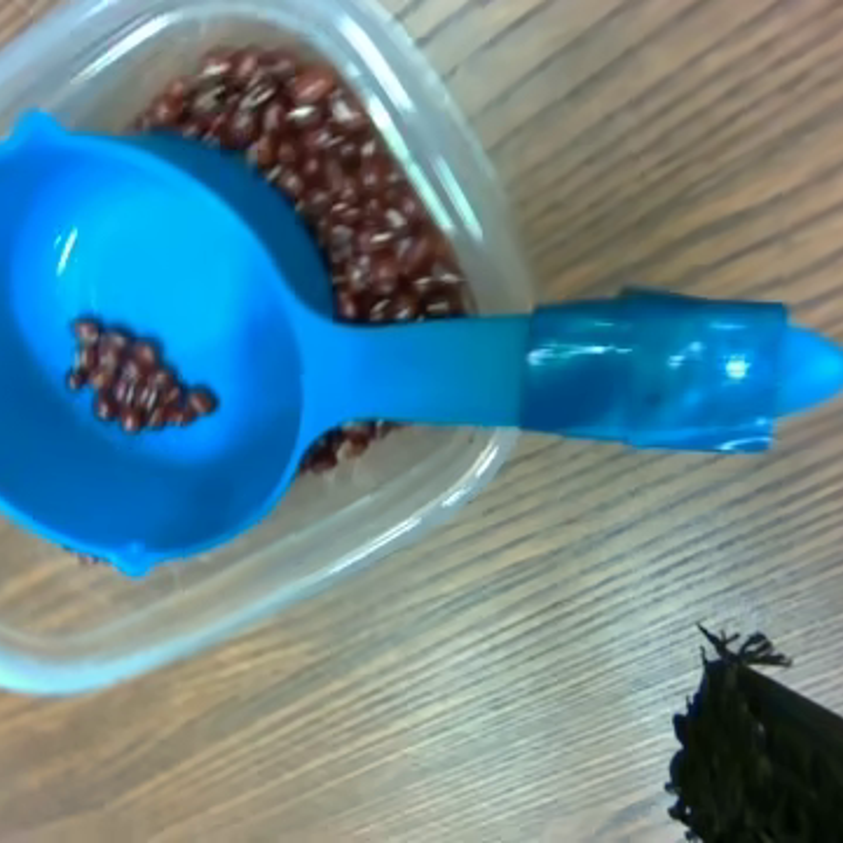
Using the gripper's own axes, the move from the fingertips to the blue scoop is 4.7 centimetres to the left, 3.8 centimetres up and 10.5 centimetres forward.
